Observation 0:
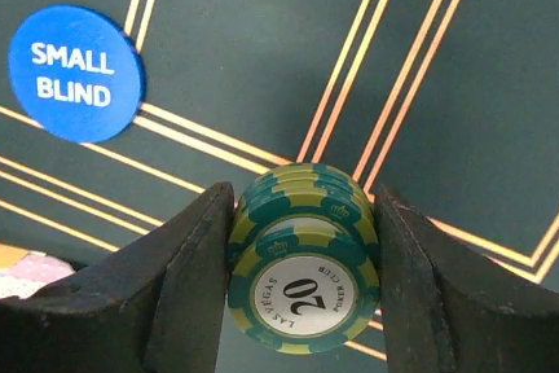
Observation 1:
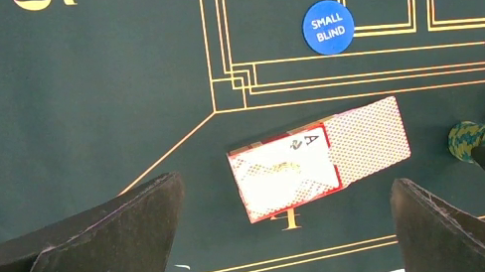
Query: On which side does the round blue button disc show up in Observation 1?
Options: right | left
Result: right
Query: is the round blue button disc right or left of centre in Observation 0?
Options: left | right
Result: left
